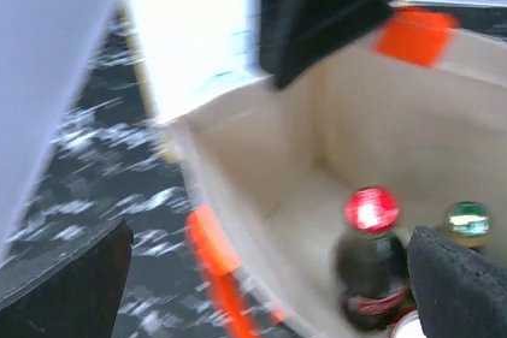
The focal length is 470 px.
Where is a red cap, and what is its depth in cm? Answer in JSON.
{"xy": [372, 208], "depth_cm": 24.4}
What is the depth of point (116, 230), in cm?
13.8
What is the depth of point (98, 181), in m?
0.58
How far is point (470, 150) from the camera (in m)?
0.33
